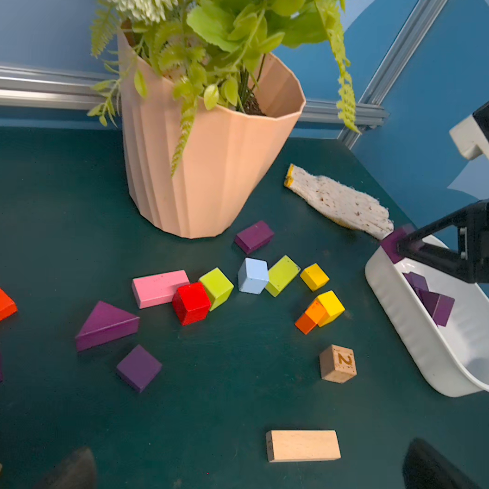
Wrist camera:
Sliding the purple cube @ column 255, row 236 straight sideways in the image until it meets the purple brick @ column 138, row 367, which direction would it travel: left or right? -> Left
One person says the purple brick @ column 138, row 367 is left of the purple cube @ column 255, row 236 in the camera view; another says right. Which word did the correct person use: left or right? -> Left
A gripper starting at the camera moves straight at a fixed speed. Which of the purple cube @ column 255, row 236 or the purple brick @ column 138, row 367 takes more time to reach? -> The purple cube
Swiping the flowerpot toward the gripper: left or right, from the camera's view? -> Right
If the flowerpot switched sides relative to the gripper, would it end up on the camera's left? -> No
